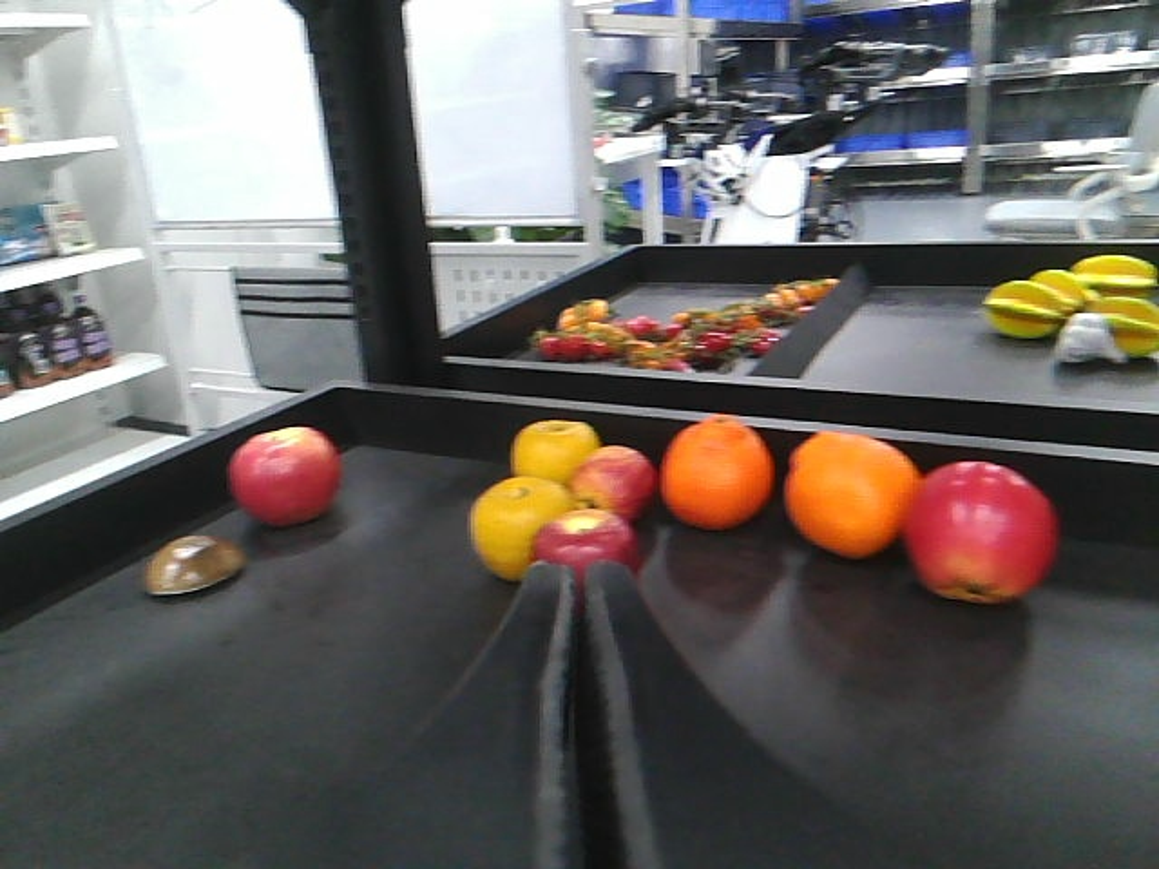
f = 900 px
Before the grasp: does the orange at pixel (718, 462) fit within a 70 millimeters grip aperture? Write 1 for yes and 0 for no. 0
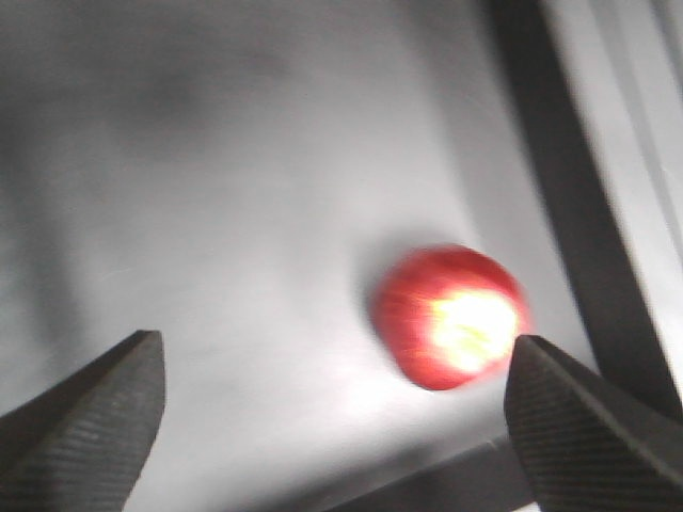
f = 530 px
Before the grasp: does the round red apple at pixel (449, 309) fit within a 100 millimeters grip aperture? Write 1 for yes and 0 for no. 1
